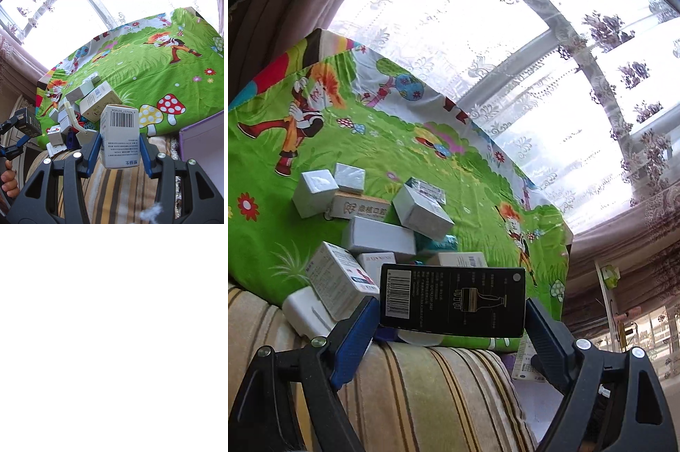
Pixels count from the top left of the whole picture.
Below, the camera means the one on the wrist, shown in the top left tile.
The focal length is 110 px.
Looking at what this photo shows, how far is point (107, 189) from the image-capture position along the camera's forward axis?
116mm

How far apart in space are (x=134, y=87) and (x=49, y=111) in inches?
16.70

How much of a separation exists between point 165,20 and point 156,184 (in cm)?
66.9

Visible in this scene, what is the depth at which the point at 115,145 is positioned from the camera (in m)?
0.099

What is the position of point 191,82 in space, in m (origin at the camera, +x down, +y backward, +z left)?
(-0.067, -0.186, -0.182)

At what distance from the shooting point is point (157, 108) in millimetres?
210

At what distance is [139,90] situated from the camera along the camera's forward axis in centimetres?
25.9

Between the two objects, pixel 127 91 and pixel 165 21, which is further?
pixel 165 21

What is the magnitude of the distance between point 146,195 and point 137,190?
1.4cm

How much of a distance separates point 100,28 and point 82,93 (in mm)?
597

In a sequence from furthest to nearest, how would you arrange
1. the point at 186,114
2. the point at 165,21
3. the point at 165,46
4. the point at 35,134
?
the point at 165,21
the point at 165,46
the point at 35,134
the point at 186,114

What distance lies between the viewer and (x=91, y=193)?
11.5cm

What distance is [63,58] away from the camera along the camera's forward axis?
71.1 cm

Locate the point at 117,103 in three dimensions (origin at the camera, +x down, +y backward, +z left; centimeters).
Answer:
(-2.1, -26.3, -1.3)

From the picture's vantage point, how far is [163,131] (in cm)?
18.4

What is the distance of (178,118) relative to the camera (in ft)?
0.571

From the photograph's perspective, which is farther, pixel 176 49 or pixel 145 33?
pixel 145 33
